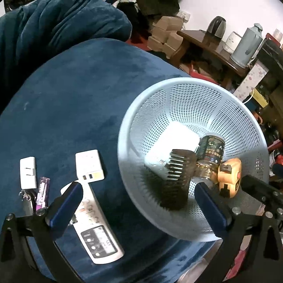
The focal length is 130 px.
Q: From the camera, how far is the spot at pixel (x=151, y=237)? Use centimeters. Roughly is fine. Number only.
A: 17
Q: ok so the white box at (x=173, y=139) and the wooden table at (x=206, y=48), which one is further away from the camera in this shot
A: wooden table
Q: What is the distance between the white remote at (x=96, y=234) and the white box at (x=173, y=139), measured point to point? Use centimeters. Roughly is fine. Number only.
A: 20
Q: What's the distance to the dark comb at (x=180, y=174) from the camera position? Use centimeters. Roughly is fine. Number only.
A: 19
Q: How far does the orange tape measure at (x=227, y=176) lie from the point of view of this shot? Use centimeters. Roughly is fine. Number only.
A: 16
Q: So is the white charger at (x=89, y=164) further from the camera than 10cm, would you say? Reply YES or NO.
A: YES
